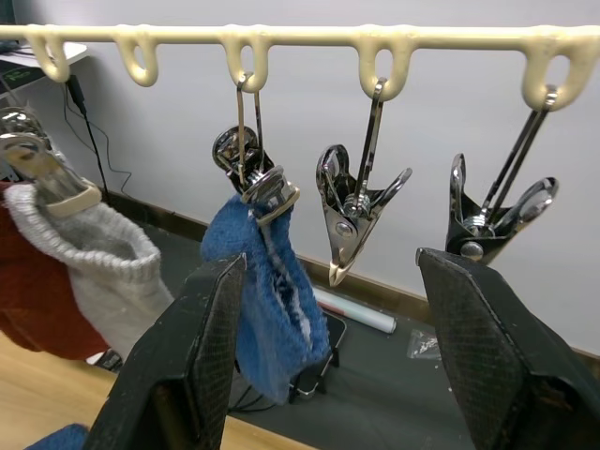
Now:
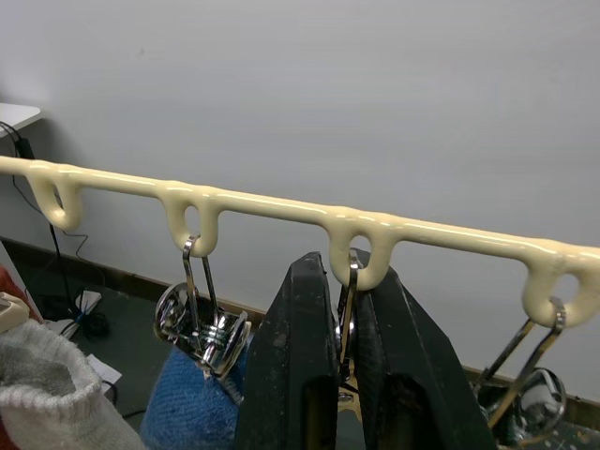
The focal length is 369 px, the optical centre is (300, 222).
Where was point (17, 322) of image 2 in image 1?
[92, 203]
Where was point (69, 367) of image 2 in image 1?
[133, 243]
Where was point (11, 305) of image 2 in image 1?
[89, 187]
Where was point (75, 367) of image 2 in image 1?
[138, 242]
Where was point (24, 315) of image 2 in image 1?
[98, 198]
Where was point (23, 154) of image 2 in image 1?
[75, 94]
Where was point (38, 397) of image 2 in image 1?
[114, 260]
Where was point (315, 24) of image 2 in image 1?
out of view
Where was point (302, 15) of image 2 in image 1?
out of view
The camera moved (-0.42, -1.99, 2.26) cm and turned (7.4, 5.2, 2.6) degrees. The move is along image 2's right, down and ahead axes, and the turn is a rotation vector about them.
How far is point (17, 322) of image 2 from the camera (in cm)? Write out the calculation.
Same point in image 1: (92, 203)
Lens distortion: small
With the camera's turn undone = (92, 203) rotated by (-7.4, -5.2, -2.6) degrees = (45, 262)
Parallax in y = 262 - 322 = -60 px
Pixels from centre = 262 - 222 = 40 px
Depth = (focal length × move down - pixels from centre × move ahead) / parallax = (369 × (-1.99) - 40 × 2.26) / (-60) = (-734.31 - 90.4) / (-60) = -824.71 / (-60) = 13.7 cm
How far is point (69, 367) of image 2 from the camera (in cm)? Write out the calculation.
Same point in image 1: (133, 243)
Lens distortion: small
With the camera's turn undone = (133, 243) rotated by (-7.4, -5.2, -2.6) degrees = (90, 303)
Parallax in y = 303 - 367 = -64 px
Pixels from centre = 303 - 222 = 81 px
Depth = (focal length × move down - pixels from centre × move ahead) / parallax = (369 × (-1.99) - 81 × 2.26) / (-64) = (-734.31 - 183.06) / (-64) = -917.37 / (-64) = 14.3 cm
